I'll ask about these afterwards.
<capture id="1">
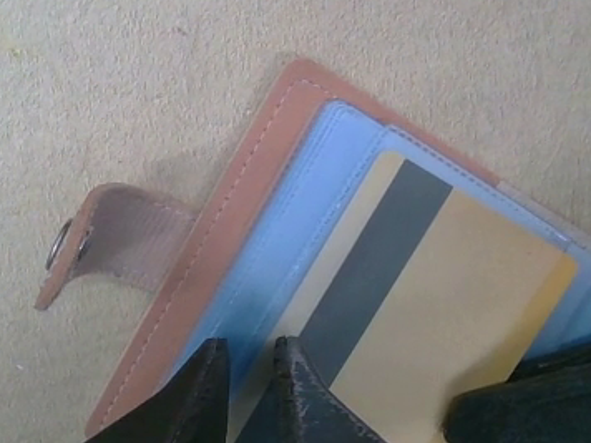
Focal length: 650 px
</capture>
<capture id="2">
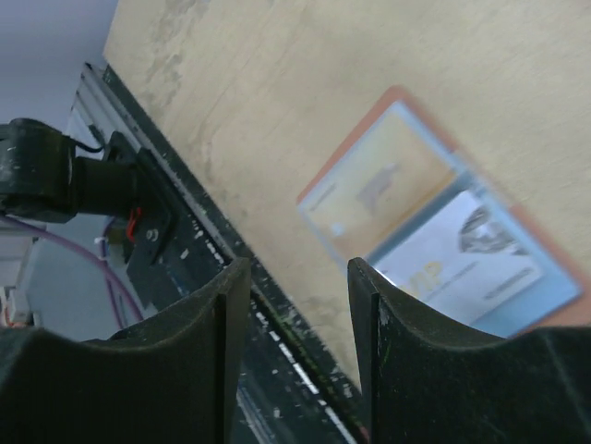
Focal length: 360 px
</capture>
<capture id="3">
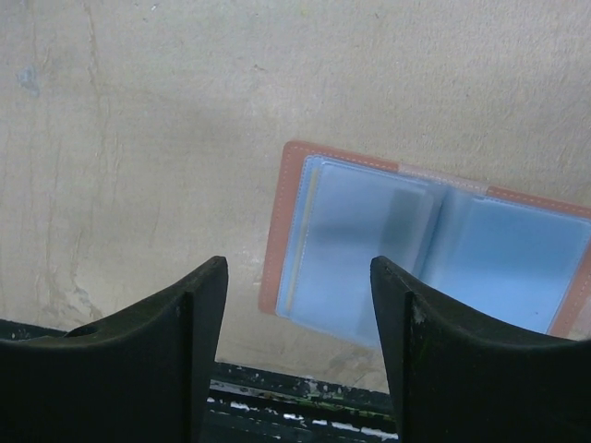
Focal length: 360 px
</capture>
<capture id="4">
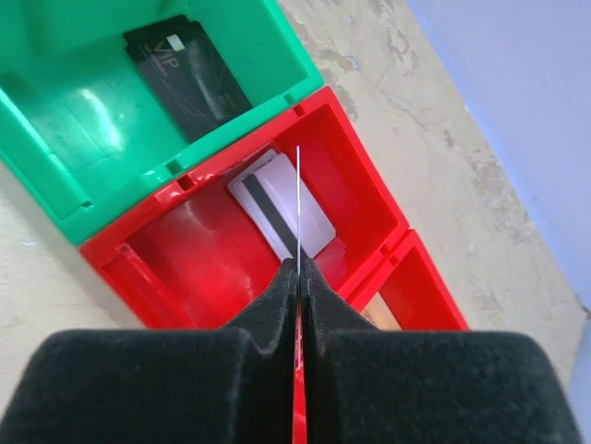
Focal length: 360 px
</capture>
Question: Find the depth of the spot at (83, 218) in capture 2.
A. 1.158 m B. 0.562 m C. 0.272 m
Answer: B

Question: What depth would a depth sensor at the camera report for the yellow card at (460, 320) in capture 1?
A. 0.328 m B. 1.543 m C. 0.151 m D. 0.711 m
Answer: C

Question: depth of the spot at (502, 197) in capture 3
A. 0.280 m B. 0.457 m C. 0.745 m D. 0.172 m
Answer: D

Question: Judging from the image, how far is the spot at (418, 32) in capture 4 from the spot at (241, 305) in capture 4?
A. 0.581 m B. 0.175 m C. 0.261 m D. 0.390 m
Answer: D

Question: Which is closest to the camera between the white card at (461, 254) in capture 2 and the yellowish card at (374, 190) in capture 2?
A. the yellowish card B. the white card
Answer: B

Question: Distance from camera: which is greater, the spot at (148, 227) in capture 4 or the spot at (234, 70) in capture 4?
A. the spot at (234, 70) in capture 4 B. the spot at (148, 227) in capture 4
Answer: A

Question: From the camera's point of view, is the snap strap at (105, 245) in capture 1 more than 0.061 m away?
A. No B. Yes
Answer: B

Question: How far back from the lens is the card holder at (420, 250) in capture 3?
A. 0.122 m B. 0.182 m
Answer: B

